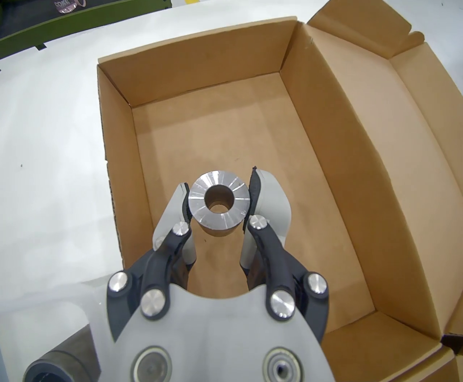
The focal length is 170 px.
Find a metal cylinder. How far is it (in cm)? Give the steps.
Location: (219, 222)
Edges: (198, 221), (241, 179)
Span in the image = sqrt((241 - 198)**2 + (221 - 179)**2) = 60 px
Actual span ~ 3.8 cm
Distance from the camera = focal length * actual span / span in the image = 170 * 3.8 / 60 = 10.8 cm
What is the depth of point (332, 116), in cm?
16.5
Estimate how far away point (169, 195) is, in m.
0.189
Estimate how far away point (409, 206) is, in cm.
12.6
